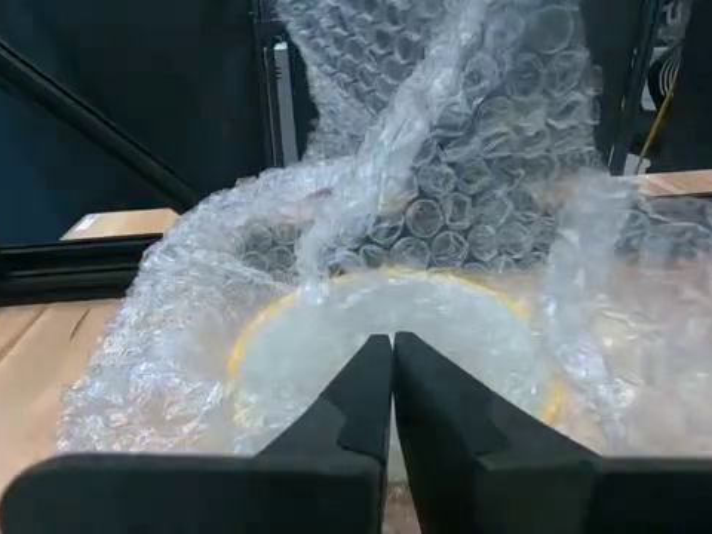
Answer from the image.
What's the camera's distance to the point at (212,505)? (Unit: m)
0.034 meters, roughly.
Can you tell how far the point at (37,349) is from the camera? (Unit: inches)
I'd estimate 11.8 inches.
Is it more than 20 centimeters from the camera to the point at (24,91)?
yes
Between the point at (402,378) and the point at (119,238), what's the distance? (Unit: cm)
Close to 35.8 centimeters.
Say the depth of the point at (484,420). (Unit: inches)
Its depth is about 2.6 inches.
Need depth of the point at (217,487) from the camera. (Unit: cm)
About 3.4 centimeters from the camera.
